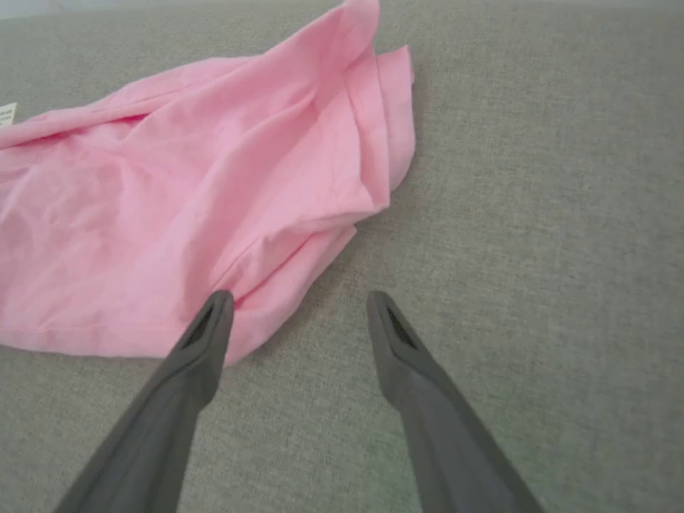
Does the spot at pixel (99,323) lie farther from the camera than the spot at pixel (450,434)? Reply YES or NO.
YES.

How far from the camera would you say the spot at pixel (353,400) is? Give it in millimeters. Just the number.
147

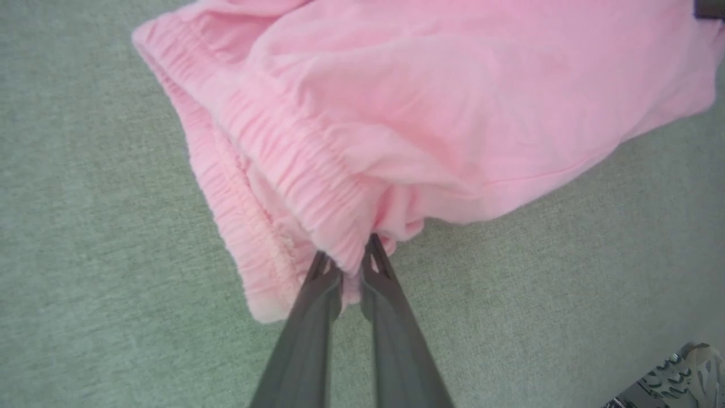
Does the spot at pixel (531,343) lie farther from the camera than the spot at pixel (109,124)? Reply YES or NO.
YES.

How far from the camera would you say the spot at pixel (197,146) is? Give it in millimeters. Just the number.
110

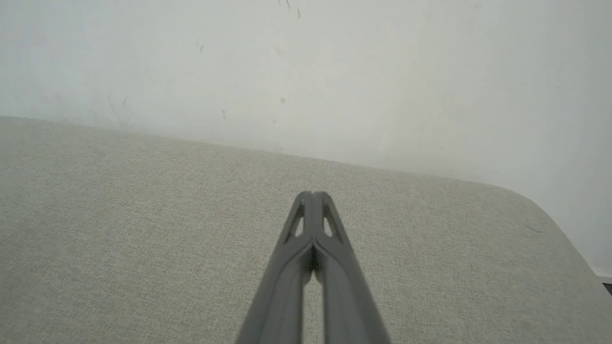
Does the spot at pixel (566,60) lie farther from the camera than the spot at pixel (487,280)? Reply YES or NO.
YES.

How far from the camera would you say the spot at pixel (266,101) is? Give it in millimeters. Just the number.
564

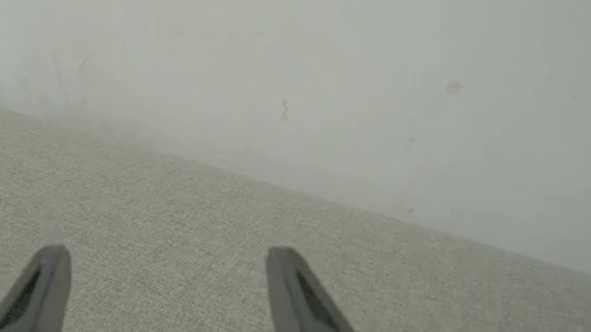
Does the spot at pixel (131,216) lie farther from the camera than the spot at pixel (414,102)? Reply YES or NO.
NO.

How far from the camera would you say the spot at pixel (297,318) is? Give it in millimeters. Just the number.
89

